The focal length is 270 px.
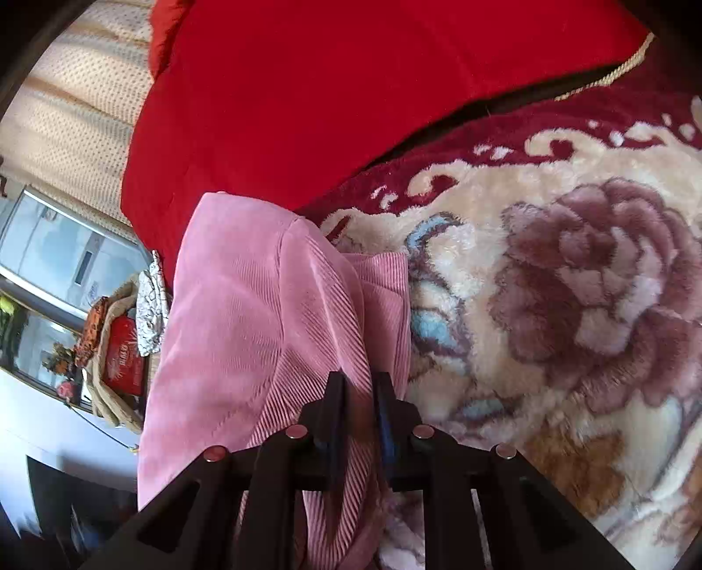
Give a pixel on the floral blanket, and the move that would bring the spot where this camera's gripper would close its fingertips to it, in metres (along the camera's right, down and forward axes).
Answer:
[571,285], offset (0.096, -0.047, -0.037)

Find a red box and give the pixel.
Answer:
(125, 360)

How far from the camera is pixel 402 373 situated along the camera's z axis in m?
0.131

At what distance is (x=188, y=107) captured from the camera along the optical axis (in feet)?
1.070

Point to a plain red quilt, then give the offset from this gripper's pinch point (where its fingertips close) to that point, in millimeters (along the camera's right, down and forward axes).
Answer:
[351, 88], offset (-6, -278, 92)

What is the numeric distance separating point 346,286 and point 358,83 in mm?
249

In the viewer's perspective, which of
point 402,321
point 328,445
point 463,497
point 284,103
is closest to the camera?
point 463,497

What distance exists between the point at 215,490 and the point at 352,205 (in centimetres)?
24.9

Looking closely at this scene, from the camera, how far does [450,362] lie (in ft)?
0.409

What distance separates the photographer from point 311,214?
30.5 centimetres

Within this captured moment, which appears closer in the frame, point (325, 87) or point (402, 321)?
point (402, 321)

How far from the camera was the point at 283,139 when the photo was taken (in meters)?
0.303

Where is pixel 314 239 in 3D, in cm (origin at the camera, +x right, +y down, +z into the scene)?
(-2.2, -3.6, 13.7)

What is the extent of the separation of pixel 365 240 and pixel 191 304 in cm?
13.8

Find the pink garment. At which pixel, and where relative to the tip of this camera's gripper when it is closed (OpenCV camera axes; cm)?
(246,307), offset (-5.9, -3.7, 0.5)

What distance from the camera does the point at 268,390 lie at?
4.44 inches

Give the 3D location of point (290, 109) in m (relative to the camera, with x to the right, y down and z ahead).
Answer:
(-0.084, -0.256, 0.270)

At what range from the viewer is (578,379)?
0.253ft

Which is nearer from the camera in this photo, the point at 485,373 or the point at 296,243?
the point at 485,373

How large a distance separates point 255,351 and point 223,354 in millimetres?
18

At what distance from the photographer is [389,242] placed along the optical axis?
188 mm
